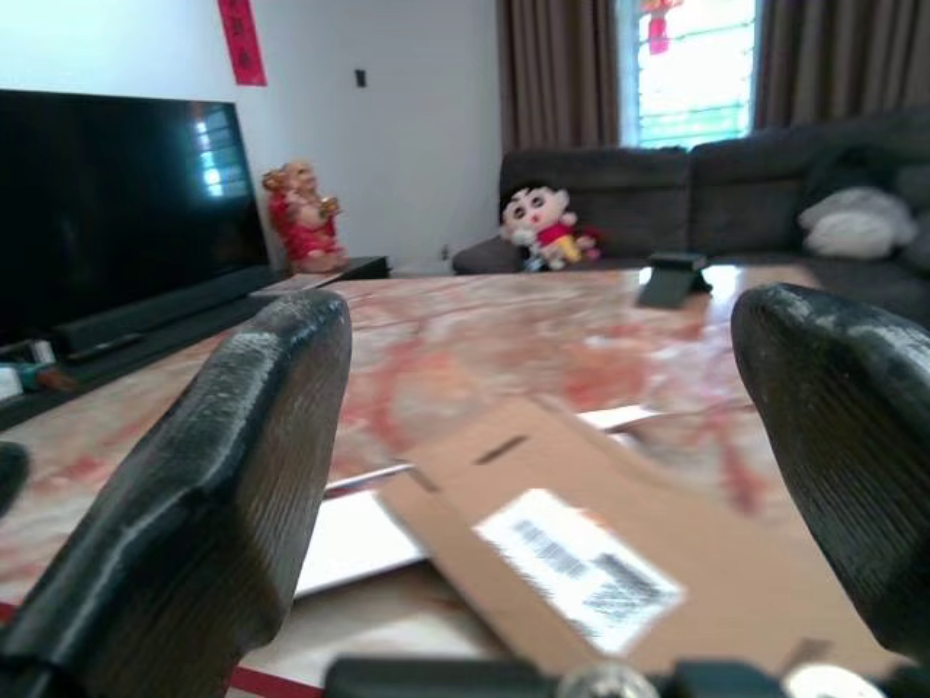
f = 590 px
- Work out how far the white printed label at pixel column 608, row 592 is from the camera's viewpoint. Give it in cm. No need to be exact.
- I'd say 28 centimetres.
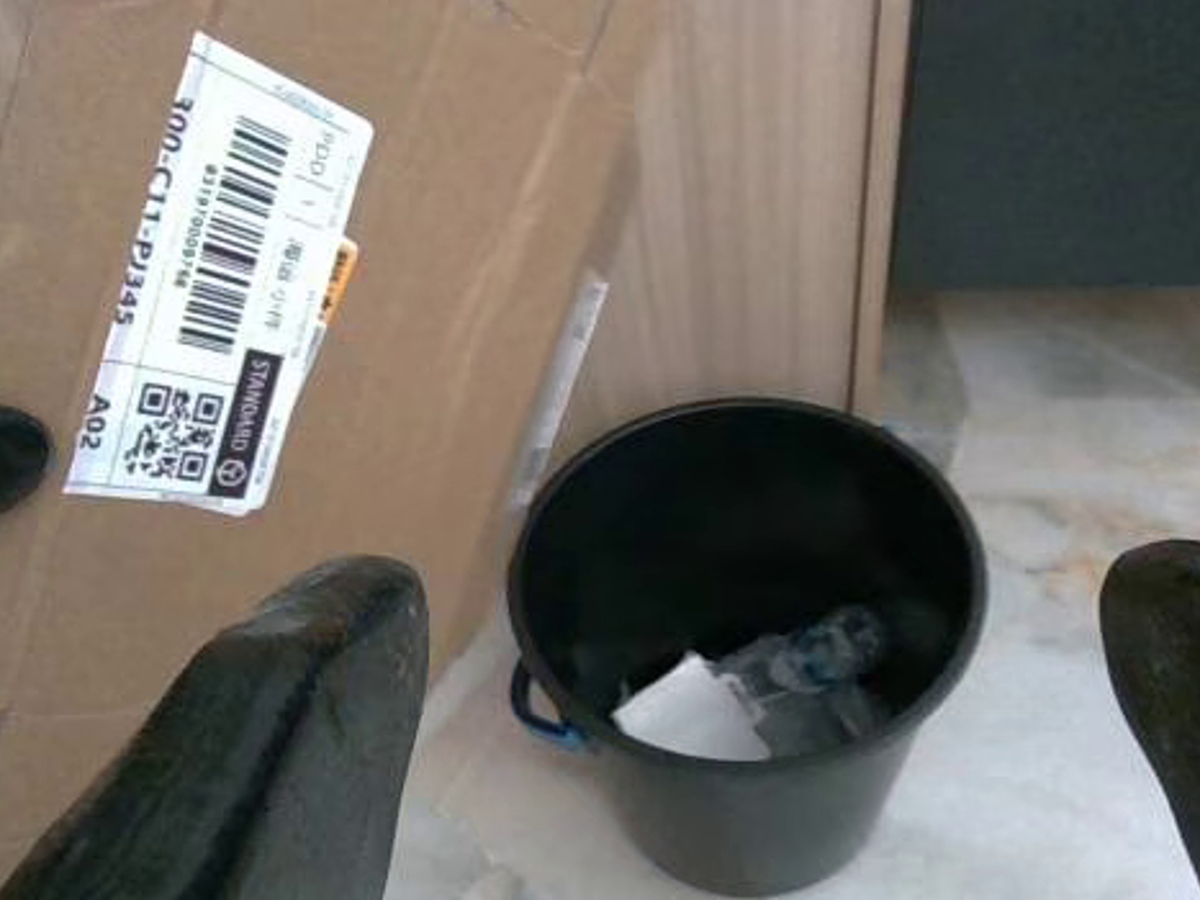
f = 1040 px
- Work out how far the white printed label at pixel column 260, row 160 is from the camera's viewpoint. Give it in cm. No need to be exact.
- I'd say 22 centimetres.
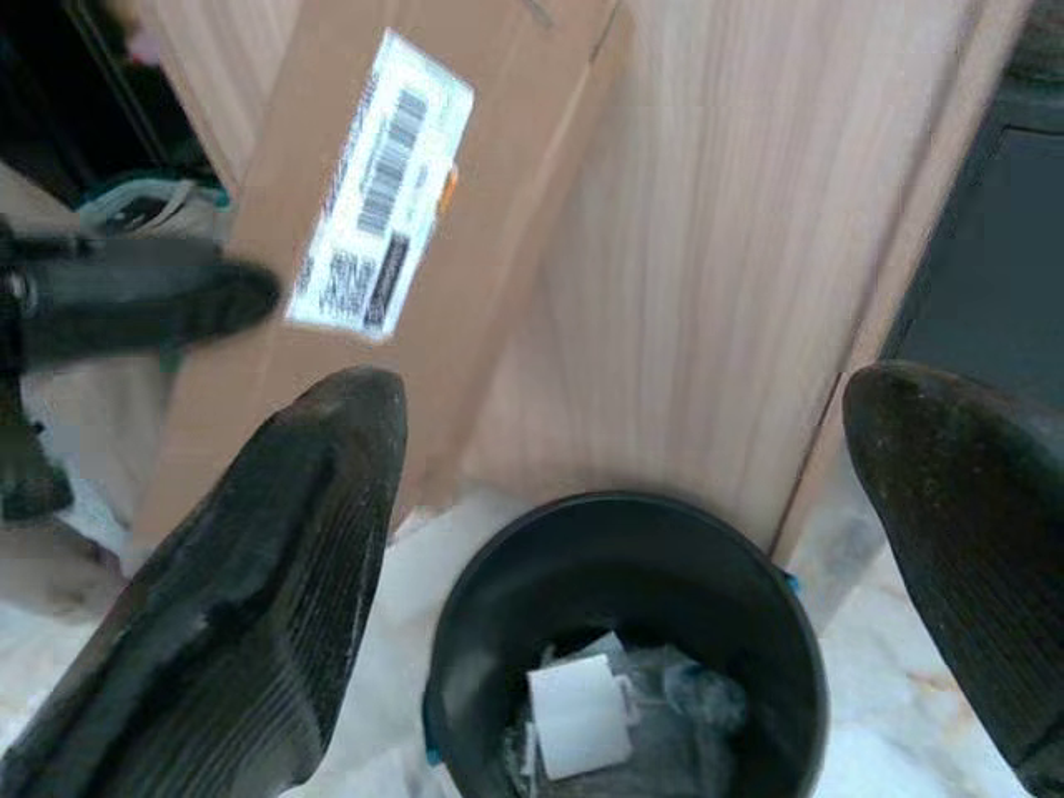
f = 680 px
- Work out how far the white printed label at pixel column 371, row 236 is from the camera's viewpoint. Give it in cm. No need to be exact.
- I'd say 25 centimetres.
